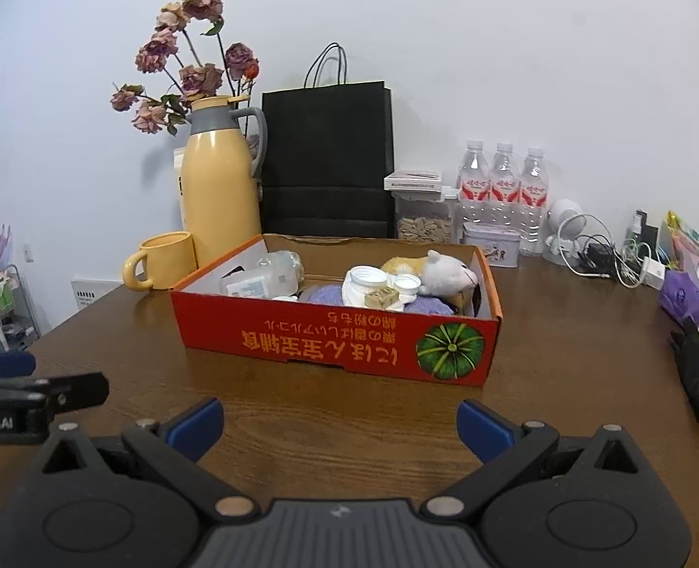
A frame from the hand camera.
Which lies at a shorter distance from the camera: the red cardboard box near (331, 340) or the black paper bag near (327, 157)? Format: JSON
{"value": "red cardboard box"}
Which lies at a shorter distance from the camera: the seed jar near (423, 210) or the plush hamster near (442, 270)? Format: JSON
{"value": "plush hamster"}
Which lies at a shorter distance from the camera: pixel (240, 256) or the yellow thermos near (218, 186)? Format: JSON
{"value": "pixel (240, 256)"}
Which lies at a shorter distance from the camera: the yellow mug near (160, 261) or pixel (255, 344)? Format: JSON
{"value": "pixel (255, 344)"}
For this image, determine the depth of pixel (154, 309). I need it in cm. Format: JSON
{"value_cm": 47.4}
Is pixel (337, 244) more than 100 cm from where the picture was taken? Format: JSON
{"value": false}
